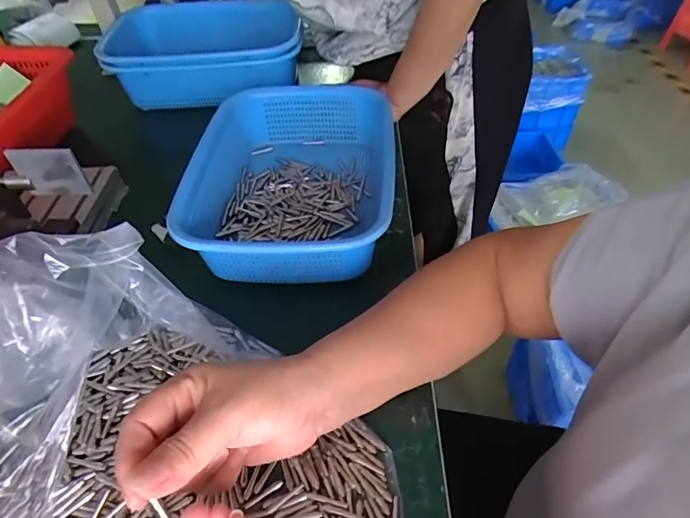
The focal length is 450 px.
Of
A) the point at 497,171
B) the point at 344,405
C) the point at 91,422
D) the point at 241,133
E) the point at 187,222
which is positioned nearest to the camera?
the point at 344,405

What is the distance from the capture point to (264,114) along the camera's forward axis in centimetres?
61.0

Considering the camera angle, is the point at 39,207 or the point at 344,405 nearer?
the point at 344,405

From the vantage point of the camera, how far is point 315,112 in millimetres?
604

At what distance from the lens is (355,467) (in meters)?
0.319

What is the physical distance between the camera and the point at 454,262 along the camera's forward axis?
0.370 meters

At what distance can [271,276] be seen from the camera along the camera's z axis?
0.439m

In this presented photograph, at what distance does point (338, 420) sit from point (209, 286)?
21.6 centimetres

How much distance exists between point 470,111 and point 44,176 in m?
0.513

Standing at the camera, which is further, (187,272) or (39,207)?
(39,207)

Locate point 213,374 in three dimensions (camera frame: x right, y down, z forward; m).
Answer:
(-0.078, 0.069, 0.270)

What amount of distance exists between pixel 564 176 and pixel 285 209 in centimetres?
117.8

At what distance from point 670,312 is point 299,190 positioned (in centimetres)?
39.8

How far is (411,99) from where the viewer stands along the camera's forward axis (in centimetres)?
74.0

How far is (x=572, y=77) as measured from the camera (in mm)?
1711

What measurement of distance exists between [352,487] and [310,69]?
720mm

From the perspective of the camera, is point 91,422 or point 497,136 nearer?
point 91,422

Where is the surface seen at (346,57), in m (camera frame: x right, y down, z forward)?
(0.003, -0.281, 0.651)

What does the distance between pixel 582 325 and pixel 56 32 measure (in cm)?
102.9

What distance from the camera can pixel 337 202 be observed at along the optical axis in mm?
526

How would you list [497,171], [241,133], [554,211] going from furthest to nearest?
[554,211] → [497,171] → [241,133]

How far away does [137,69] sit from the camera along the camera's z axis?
0.665 m

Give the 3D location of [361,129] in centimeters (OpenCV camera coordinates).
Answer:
(2.3, -16.9, 60.4)
